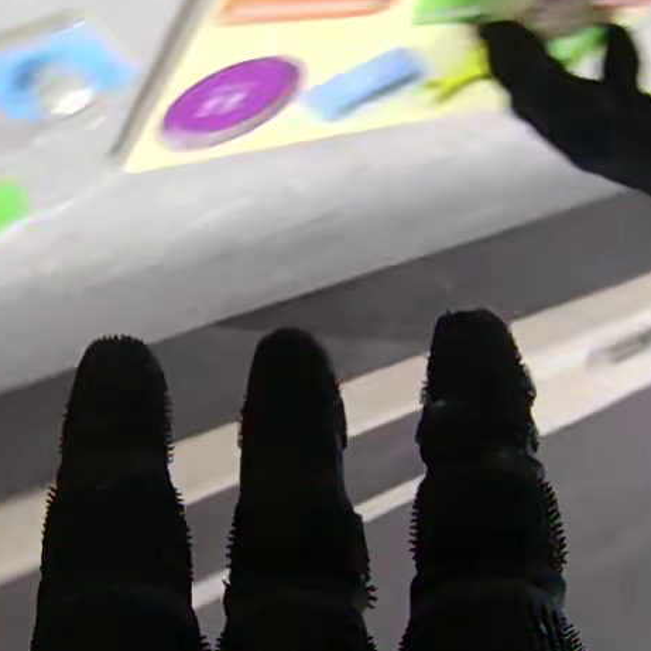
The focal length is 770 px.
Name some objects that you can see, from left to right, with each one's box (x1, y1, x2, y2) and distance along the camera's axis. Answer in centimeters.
- purple oval puzzle piece: [162, 56, 301, 147]; 24.6 cm
- blue puzzle piece: [302, 48, 425, 121]; 27.9 cm

